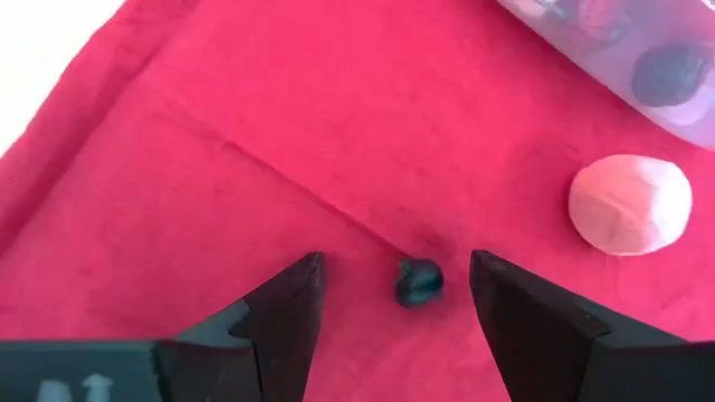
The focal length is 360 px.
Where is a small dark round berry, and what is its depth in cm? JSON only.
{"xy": [419, 283], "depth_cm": 10.7}
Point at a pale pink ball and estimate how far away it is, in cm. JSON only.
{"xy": [629, 206], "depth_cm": 10.4}
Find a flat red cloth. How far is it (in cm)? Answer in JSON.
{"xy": [223, 145], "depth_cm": 10.4}
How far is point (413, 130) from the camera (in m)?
0.115
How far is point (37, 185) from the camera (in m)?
0.095
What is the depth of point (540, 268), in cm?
12.1
